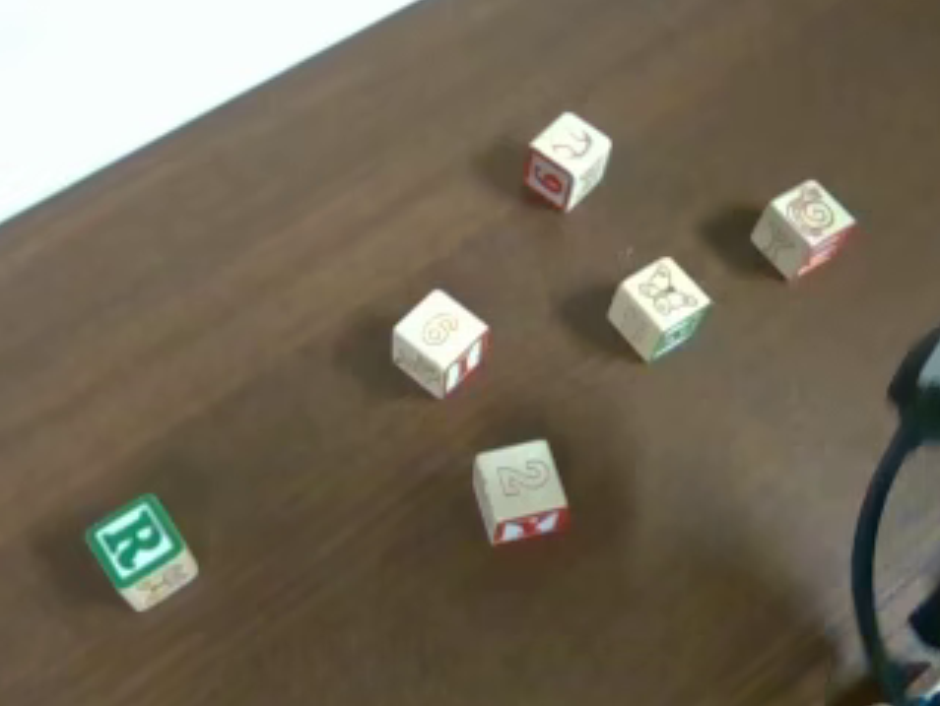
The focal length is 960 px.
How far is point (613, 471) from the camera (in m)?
0.427
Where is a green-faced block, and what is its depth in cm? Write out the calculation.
Position in the image: (140, 553)
Edges: (117, 511), (167, 595)
Size in the image = sqrt((167 - 117)^2 + (595 - 511)^2) = 98 px
Real size ≈ 4.0 cm
Distance from the camera = focal length * real size / size in the image = 960 * 4.0 / 98 = 39.2 cm
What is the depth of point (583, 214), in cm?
49.1
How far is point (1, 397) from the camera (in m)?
0.432
